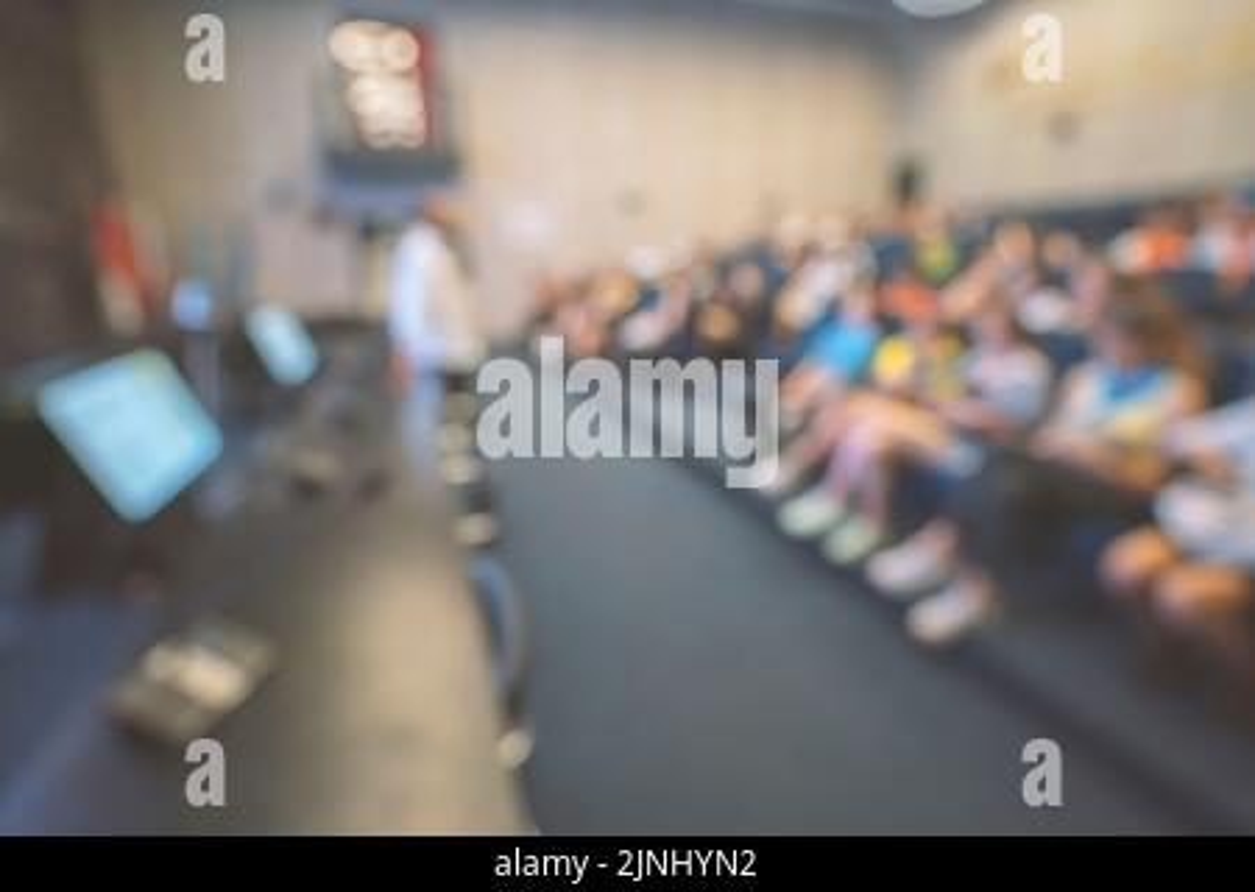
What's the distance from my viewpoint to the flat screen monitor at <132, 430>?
Along the camera's viewing axis, the flat screen monitor at <132, 430> is 314.2 centimeters out.

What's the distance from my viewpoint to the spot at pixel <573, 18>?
Along the camera's viewing axis, the spot at pixel <573, 18> is 390.8 centimeters out.

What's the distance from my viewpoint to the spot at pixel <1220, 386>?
Along the camera's viewing axis, the spot at pixel <1220, 386> is 459.3 centimeters out.

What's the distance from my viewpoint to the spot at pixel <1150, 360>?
Along the camera's viewing axis, the spot at pixel <1150, 360> is 449.4 centimeters out.

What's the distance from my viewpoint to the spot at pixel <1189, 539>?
Along the camera's viewing axis, the spot at pixel <1189, 539> is 397.1 centimeters out.

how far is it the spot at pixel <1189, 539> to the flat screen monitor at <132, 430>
The estimated distance from the flat screen monitor at <132, 430> to the spot at pixel <1189, 539> is 353.9 centimeters.

